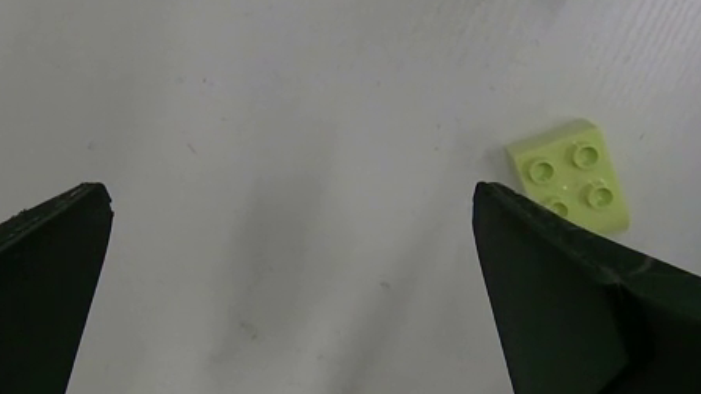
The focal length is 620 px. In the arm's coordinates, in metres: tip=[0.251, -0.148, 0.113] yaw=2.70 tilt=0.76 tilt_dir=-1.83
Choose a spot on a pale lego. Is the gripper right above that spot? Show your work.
Pale lego: at (568, 173)
Going straight down, the gripper lands at: (339, 132)
Offset right in the image ≈ 0.085 m
Offset up in the image ≈ -0.011 m
Image right, in the arm's axes = (cos(yaw), sin(yaw)) = (cos(2.70), sin(2.70)) = (-0.904, 0.427)
Image up, in the arm's axes = (-sin(yaw), cos(yaw)) = (-0.427, -0.904)
Move = offset right × image right + offset up × image up = 0.085 × (-0.904, 0.427) + (-0.011) × (-0.427, -0.904) = (-0.072, 0.046) m
Goal = tip + move = (0.251, -0.148) + (-0.072, 0.046) = (0.179, -0.102) m
Length of the move = √((-0.072)² + 0.046²) = 0.085 m
Lined up (within 0.02 m)? 0.085 ≥ 0.02, so no
